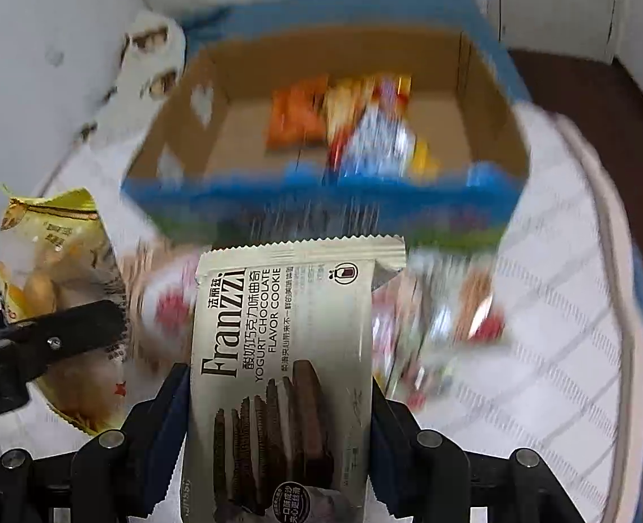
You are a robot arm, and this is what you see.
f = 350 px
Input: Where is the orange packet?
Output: The orange packet is in the cardboard box.
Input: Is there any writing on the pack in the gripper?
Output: Yes, the pack has writing printed on it.
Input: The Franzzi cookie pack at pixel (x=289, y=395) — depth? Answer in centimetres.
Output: It's roughly 8.8 cm from the lens.
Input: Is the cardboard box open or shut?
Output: The cardboard box is open.
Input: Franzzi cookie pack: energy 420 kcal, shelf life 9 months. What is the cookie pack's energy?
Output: 420 kcal
